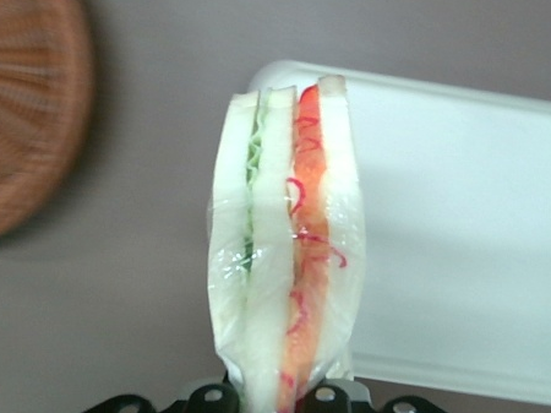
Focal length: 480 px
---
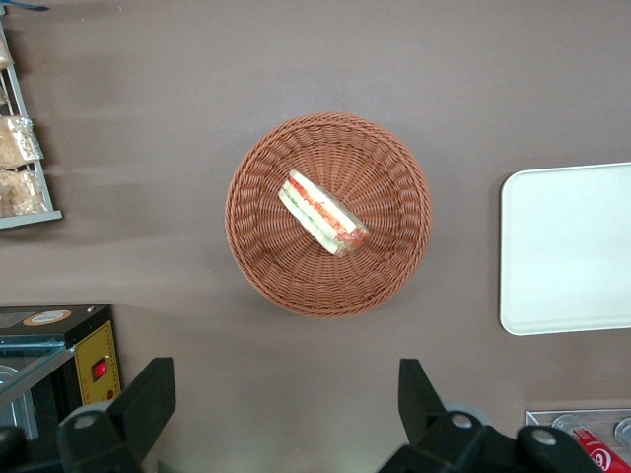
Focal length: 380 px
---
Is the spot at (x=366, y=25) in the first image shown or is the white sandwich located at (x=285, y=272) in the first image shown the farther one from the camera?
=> The spot at (x=366, y=25) in the first image shown
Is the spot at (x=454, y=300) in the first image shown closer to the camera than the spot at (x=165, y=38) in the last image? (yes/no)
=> Yes
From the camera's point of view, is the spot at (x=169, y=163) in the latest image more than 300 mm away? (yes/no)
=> Yes
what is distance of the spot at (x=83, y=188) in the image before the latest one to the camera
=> Roughly 431 mm
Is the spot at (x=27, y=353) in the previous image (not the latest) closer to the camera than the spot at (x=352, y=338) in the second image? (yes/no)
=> Yes
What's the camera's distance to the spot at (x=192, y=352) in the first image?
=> Roughly 451 mm
